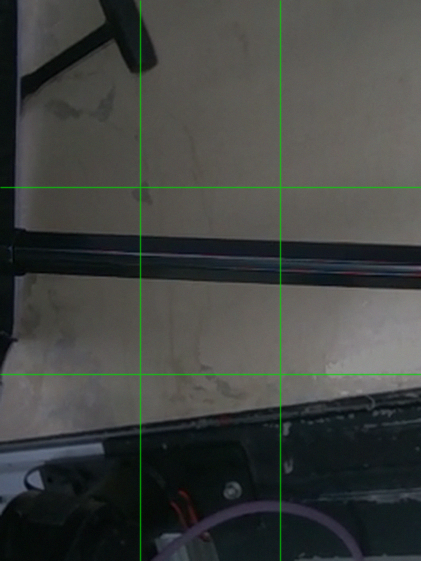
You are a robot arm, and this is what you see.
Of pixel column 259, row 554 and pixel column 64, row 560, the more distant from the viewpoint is pixel column 259, row 554.
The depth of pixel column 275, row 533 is 53.5cm.
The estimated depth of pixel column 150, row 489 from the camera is 55.3cm.
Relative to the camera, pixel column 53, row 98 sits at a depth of 54.6cm.
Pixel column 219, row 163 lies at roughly 49.6cm from the camera.
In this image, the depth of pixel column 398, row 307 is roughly 46.2cm.
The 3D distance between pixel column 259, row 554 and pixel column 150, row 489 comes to 10.0cm.
